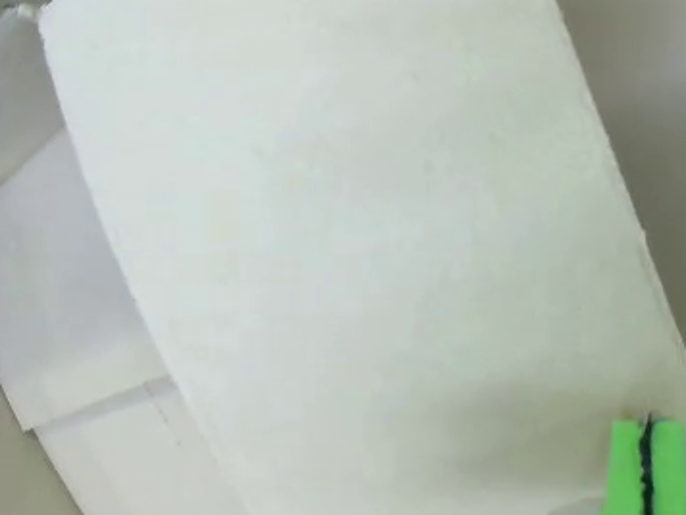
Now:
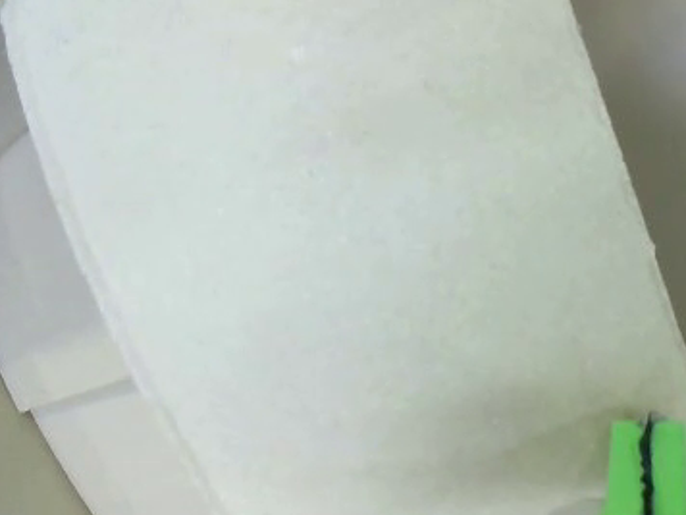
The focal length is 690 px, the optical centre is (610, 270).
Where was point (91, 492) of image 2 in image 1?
[95, 508]
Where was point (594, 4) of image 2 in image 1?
[595, 16]
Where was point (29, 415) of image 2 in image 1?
[33, 434]
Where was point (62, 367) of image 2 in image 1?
[68, 380]
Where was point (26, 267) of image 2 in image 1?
[33, 280]
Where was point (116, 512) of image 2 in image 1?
out of view
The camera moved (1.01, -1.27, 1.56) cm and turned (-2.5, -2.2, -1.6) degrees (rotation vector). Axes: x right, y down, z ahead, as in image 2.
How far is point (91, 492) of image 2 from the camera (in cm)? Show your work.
Match in image 1: (95, 508)
Lens distortion: too large to triangulate
Depth ≈ 29.9 cm
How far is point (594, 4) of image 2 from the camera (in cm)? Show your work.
Match in image 1: (595, 16)
Lens distortion: too large to triangulate
Depth ≈ 19.2 cm
